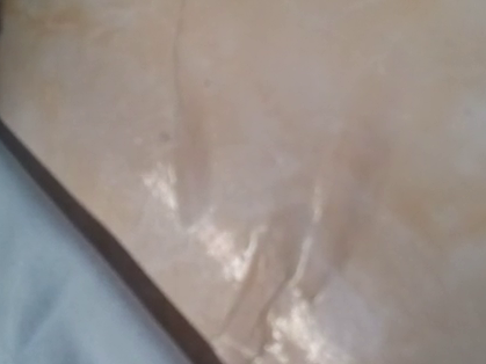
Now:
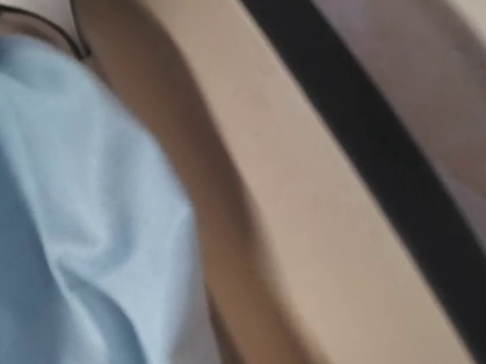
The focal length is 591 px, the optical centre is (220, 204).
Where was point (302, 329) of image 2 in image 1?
out of view
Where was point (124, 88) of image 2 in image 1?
out of view
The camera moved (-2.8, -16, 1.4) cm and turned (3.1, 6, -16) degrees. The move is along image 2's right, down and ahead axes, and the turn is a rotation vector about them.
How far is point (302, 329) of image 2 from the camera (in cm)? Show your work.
Same point in image 1: out of view, so can't triangulate
Depth by eye ≈ 11.2 cm
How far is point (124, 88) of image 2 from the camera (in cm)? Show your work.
Same point in image 1: out of view, so can't triangulate
Depth by eye ≈ 14.0 cm
